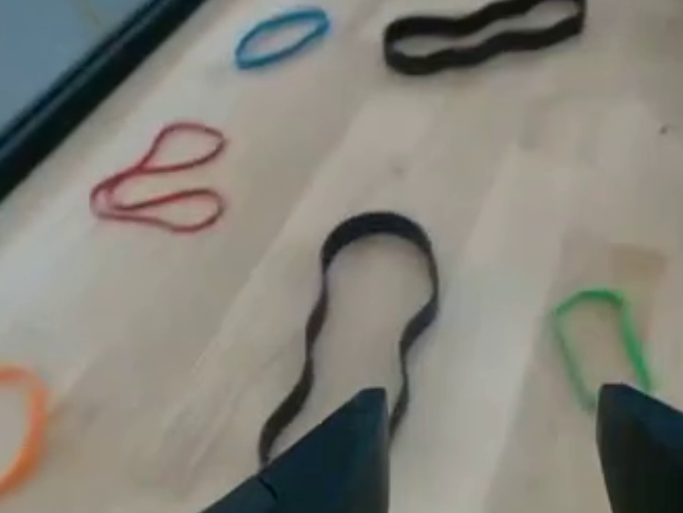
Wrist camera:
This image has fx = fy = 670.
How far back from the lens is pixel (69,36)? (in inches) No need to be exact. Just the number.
87
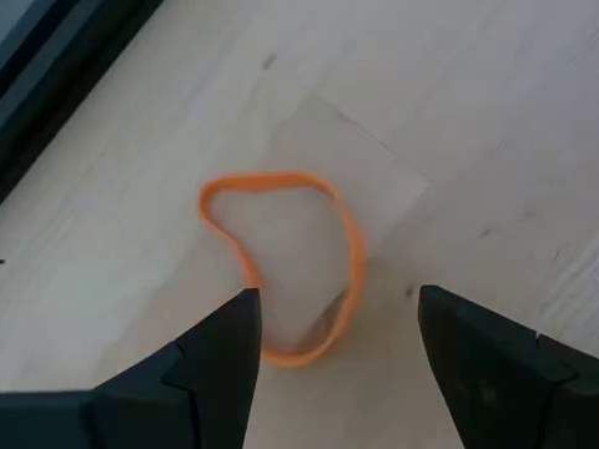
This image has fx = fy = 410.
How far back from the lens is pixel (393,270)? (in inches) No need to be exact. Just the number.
5
